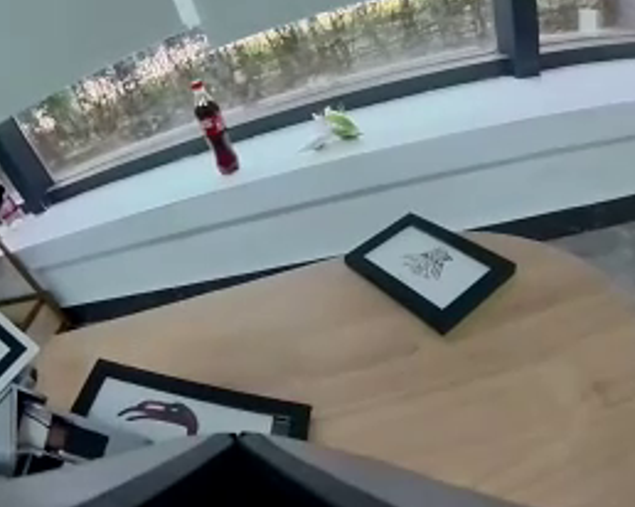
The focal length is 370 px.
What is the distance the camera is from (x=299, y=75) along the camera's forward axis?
1.082 m

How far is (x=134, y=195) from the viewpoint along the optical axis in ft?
3.266

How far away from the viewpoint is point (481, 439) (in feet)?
0.862

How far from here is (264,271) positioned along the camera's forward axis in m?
1.059

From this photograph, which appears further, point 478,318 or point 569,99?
point 569,99

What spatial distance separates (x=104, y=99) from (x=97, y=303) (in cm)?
72.0

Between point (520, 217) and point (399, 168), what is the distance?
0.390 metres

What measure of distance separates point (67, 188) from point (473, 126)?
1292 millimetres

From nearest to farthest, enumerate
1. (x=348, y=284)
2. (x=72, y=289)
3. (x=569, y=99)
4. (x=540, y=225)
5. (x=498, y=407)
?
(x=498, y=407)
(x=348, y=284)
(x=569, y=99)
(x=540, y=225)
(x=72, y=289)

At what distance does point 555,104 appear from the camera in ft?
2.649

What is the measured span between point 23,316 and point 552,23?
1943 mm

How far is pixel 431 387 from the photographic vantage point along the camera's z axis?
12.06 inches

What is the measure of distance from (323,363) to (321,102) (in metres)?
0.868

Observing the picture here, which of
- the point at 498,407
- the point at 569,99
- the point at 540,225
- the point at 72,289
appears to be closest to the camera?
the point at 498,407

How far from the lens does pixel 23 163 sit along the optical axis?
1048mm

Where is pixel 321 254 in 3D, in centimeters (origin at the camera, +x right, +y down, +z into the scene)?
(1.1, 0.3, 102.6)

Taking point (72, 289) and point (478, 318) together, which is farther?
point (72, 289)

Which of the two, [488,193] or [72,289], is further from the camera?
[72,289]

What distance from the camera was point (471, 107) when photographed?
887 mm

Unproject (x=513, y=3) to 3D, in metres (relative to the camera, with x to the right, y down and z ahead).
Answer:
(0.528, -0.637, 0.833)

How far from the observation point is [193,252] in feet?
3.272

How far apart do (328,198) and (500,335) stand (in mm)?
626

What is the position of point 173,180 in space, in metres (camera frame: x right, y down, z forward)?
(-0.405, -0.211, 0.992)
